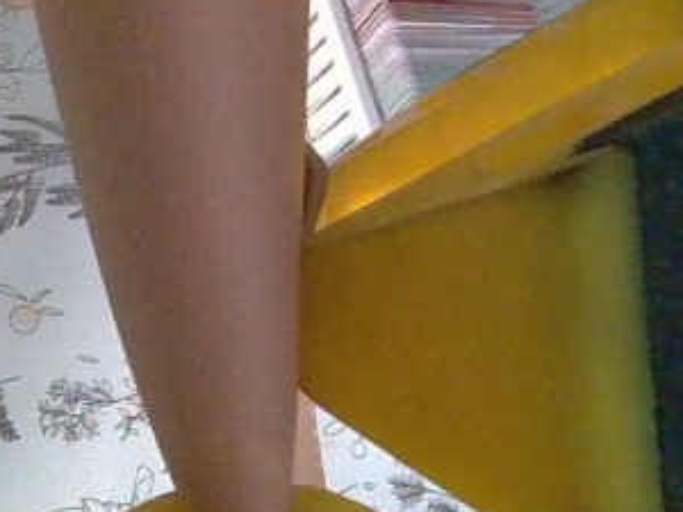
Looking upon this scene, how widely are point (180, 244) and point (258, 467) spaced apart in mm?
20

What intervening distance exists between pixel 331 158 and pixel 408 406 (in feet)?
0.813

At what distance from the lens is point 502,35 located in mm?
328

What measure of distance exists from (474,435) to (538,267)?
17 mm

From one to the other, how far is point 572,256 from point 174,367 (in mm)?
31

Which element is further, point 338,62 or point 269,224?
point 338,62

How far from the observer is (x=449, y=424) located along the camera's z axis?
0.076 meters

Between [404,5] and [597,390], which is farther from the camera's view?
[404,5]

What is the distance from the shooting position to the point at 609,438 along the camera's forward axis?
66mm

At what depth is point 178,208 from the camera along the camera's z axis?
6.6cm

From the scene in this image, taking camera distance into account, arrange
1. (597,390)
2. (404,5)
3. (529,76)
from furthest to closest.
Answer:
(404,5) → (529,76) → (597,390)

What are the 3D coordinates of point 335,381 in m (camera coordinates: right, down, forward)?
(-0.001, 0.012, 0.085)

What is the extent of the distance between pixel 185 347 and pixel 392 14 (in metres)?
0.242

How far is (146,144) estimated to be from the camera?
6.4 centimetres

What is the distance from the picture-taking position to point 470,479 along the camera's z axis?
7.6cm

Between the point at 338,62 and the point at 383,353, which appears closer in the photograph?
the point at 383,353

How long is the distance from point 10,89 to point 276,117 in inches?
8.49

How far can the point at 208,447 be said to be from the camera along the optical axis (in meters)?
0.071

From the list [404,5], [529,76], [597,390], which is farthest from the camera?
[404,5]

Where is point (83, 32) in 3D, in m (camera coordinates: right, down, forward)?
(-0.019, -0.016, 0.063)

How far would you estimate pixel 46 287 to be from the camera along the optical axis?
24.5 centimetres

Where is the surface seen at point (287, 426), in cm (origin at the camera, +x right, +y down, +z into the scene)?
(-0.5, 1.4, 7.4)

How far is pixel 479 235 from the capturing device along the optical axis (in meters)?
0.068
